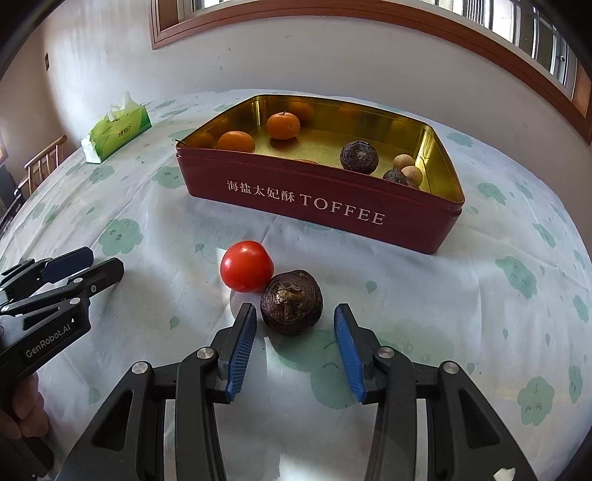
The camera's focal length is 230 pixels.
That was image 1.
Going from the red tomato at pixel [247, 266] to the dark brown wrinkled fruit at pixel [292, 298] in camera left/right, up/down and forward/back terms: 24 mm right, 15 mm down and 10 mm back.
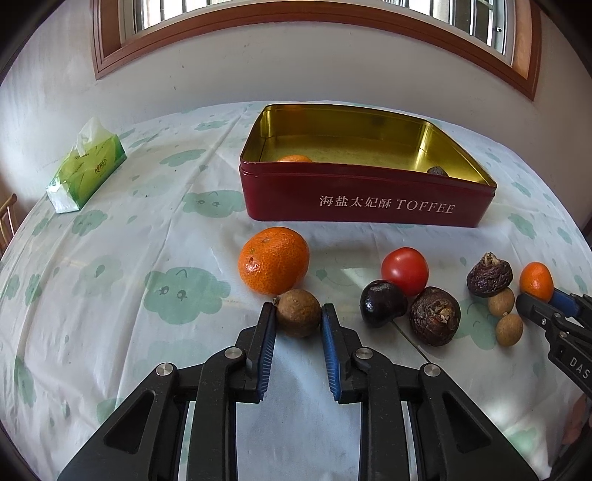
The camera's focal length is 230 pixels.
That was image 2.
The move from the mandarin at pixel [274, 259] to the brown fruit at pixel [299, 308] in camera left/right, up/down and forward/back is 13 mm right, 23 mm down and 10 mm back.
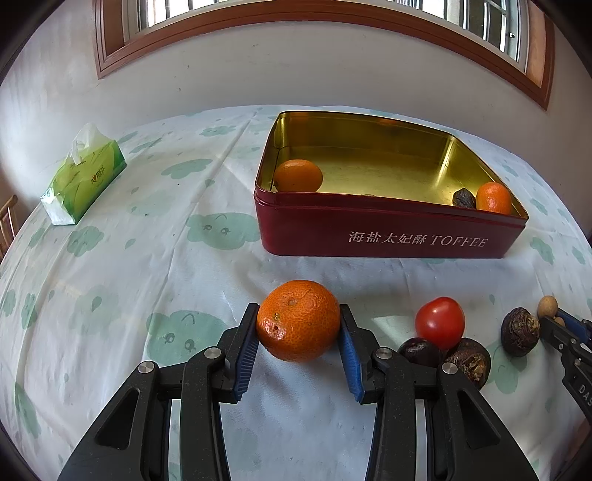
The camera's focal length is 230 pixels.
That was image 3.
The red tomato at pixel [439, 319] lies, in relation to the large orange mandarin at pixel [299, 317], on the right side of it in the image.
